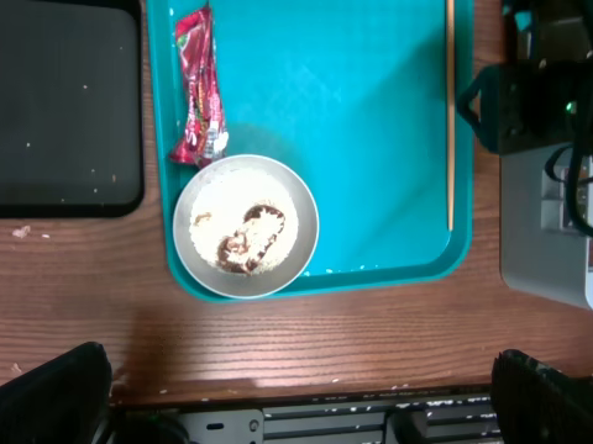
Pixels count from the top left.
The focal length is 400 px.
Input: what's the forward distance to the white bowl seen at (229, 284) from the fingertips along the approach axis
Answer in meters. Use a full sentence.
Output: Counting only the direction the gripper points, the white bowl seen at (229, 284) is ahead of the jaw tips by 0.216 meters.
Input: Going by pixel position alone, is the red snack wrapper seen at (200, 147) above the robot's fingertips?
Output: Yes.
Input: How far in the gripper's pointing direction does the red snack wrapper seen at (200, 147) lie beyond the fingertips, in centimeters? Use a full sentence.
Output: Only counting the approach direction, the red snack wrapper seen at (200, 147) is forward of the fingertip plane by 25.1 centimeters.
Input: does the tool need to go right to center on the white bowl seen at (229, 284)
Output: no
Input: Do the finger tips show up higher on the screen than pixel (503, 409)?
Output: Yes.
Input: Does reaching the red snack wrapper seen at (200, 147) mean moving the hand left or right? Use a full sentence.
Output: The side of the gripper that the red snack wrapper seen at (200, 147) is on is the left.
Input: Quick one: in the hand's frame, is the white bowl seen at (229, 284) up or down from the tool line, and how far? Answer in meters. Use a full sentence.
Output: For the arm to point straight at the white bowl seen at (229, 284), its up/down shift in the tool frame is 0.127 meters down.
